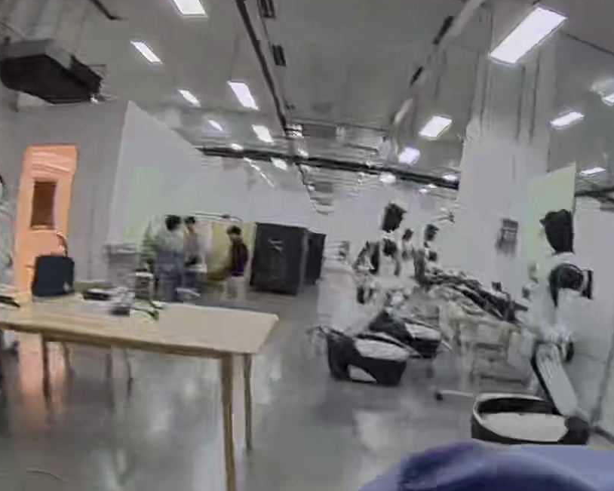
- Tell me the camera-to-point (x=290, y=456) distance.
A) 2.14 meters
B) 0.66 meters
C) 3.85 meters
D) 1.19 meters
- A) 2.14 meters
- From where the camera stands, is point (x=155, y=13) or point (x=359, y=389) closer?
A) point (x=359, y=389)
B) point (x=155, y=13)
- A) point (x=359, y=389)
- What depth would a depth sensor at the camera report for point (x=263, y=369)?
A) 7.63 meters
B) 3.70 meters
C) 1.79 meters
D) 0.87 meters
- B) 3.70 meters
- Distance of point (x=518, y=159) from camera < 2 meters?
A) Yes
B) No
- B) No
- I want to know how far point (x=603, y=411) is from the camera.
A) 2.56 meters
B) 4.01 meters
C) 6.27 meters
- A) 2.56 meters
